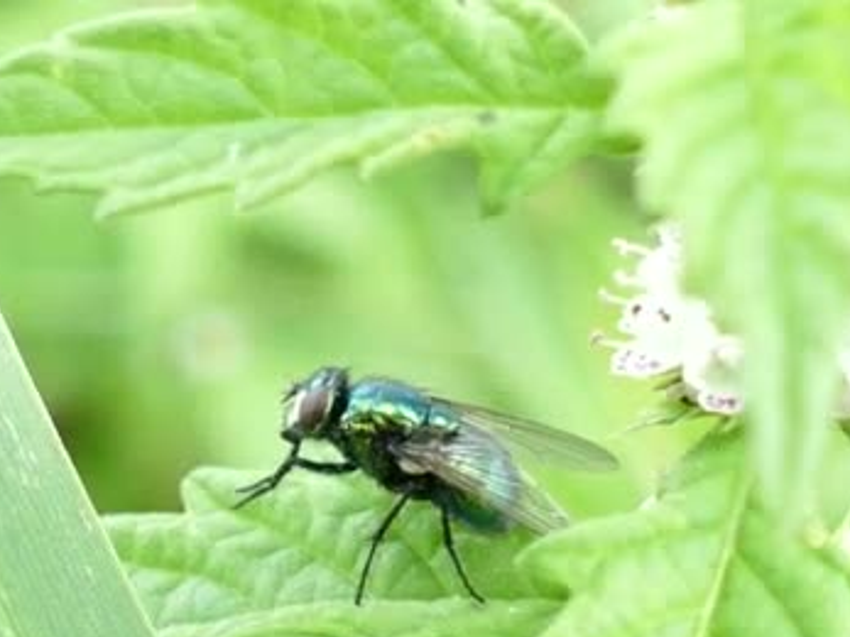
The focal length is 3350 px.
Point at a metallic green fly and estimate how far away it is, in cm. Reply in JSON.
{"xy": [427, 456], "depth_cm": 10.1}
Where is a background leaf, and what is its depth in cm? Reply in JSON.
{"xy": [236, 601], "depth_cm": 9.6}
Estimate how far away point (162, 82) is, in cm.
8.5
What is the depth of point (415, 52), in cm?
8.5
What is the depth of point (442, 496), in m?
0.099
